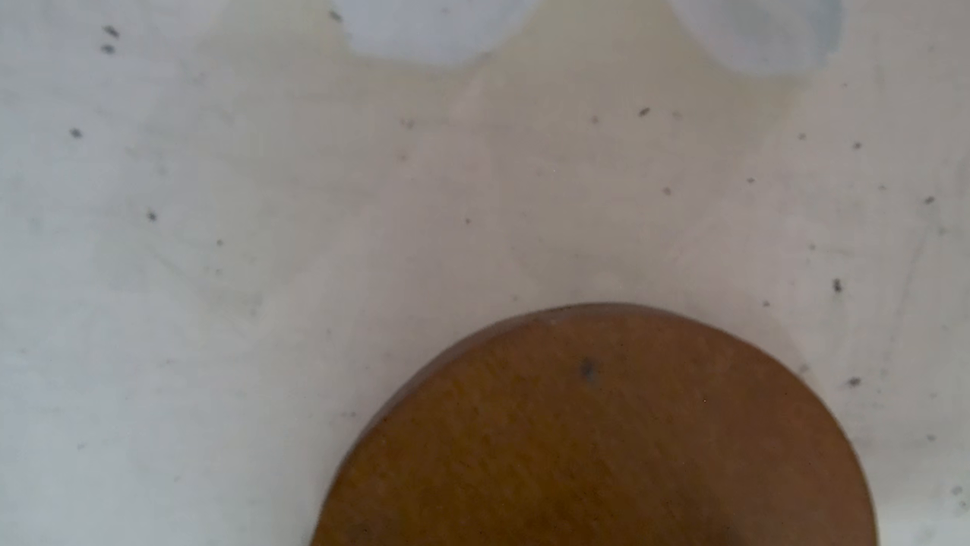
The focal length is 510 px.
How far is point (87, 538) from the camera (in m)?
0.088
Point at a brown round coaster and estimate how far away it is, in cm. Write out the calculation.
Pixel: (607, 469)
Edge pixels: (316, 528), (875, 528)
Size in pixels = 875 - 316 = 559 px
True size: about 9.9 cm
Depth = focal length * true size / size in pixels = 510 * 9.9 / 559 = 9.0 cm
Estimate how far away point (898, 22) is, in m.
0.091
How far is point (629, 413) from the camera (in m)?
0.084
